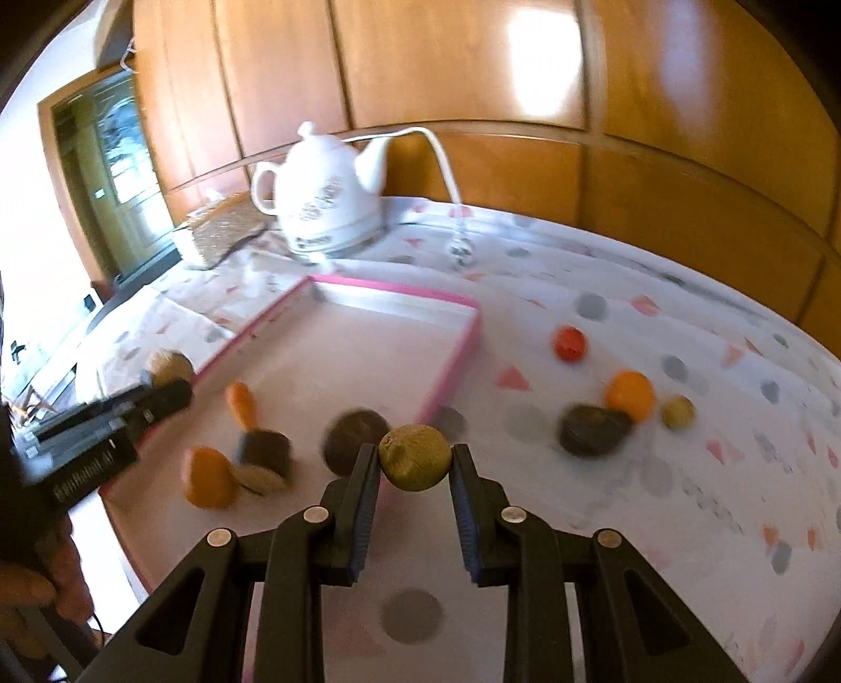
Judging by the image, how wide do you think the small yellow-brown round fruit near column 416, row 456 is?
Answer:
approximately 2.5 cm
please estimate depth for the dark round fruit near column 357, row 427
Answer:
approximately 18.2 cm
